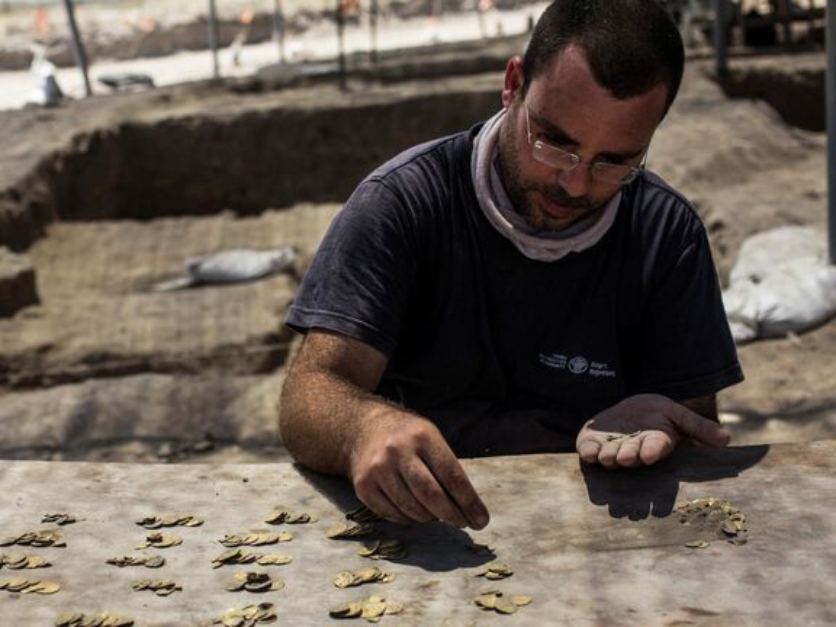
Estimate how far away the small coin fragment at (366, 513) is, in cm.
232.2
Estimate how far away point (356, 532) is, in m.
2.257
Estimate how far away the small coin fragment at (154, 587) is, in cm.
207.9
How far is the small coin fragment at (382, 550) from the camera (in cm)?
218.0
